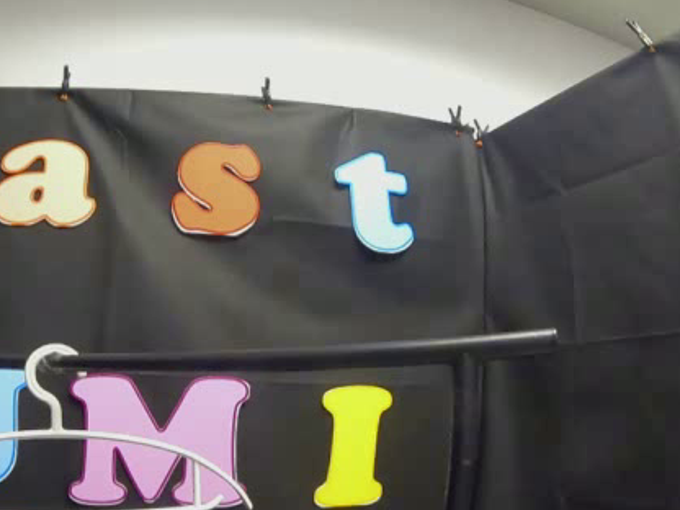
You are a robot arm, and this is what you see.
If I'm looking through this camera, how far away is the point at [267, 58] in m? Reply in plain English.
Answer: 1.68 metres or so.
The point at [566, 25] is how far from the camera in m? Reply in plain English.
Answer: 2.85 metres, roughly.
Judging by depth only, is the point at [242, 281] nearer to the viewer than the point at [316, 358]?
Answer: no
